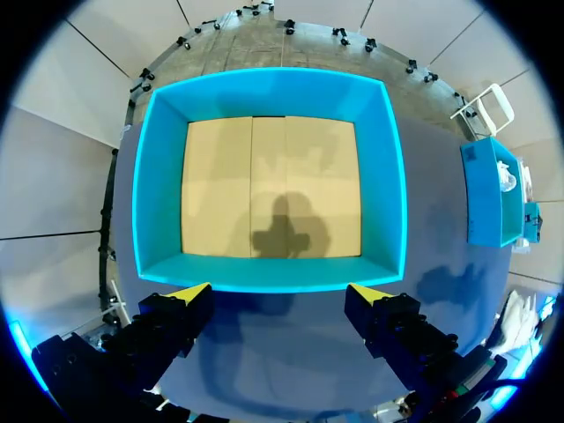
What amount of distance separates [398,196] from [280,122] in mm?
258

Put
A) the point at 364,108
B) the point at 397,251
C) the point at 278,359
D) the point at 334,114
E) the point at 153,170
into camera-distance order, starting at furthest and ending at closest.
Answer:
the point at 278,359 > the point at 334,114 > the point at 364,108 > the point at 153,170 > the point at 397,251

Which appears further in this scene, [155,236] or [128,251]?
[128,251]

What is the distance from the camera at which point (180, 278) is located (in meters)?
0.209

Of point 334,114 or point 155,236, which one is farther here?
point 334,114

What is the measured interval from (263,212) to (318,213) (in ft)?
0.335

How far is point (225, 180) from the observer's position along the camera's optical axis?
339 millimetres

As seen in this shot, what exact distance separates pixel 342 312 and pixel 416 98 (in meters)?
1.922

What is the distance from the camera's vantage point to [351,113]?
0.304 meters

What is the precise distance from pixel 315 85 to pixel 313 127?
0.106 meters

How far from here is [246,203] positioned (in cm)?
34.0

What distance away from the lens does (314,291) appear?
0.669ft

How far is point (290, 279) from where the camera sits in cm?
22.9

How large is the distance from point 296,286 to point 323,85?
0.291m

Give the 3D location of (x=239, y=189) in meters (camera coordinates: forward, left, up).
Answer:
(0.339, 0.076, 0.050)

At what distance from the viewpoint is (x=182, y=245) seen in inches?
13.35

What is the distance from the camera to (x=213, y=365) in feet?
1.121

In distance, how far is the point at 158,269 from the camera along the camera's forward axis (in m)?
0.227

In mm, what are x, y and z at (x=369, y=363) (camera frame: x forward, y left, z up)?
(344, -243, -402)

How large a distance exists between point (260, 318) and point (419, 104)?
199.4 cm

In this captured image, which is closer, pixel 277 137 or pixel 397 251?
pixel 397 251

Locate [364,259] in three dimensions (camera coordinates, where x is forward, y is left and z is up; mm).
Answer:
(305, -151, -78)

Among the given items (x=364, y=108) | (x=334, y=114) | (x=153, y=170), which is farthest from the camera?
(x=334, y=114)
